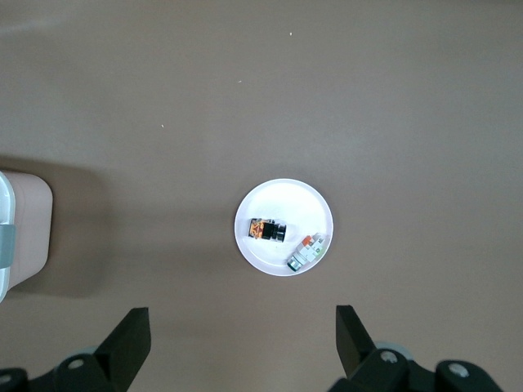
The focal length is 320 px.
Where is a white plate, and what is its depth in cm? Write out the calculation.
Pixel: (291, 202)
Endpoints: (234, 227), (333, 227)
Size in pixels = 333 - 234 = 99 px
Real size ~ 18.5 cm
Distance = focal length * real size / size in pixels = 320 * 18.5 / 99 = 59.8 cm
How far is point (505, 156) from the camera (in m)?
0.600
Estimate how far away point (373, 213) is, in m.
0.608
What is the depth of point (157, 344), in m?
0.625
